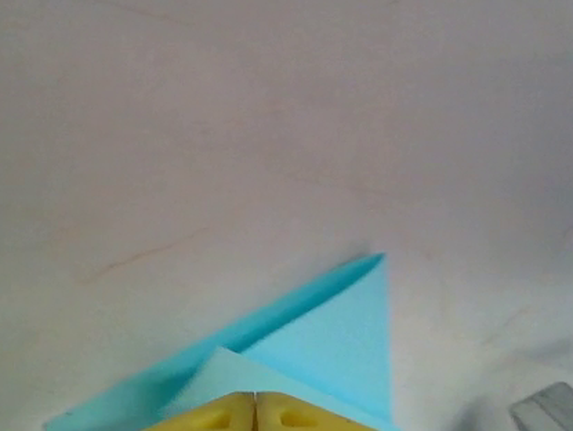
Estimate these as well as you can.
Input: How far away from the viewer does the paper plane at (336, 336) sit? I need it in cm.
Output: 15.4 centimeters
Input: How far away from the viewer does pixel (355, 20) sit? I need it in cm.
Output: 14.1 centimeters
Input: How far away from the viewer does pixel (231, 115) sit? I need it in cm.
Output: 11.7 centimeters
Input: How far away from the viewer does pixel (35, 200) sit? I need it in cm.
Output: 9.0 centimeters
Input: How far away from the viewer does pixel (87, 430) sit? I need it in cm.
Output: 10.3 centimeters
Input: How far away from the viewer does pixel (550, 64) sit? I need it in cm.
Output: 23.1 centimeters
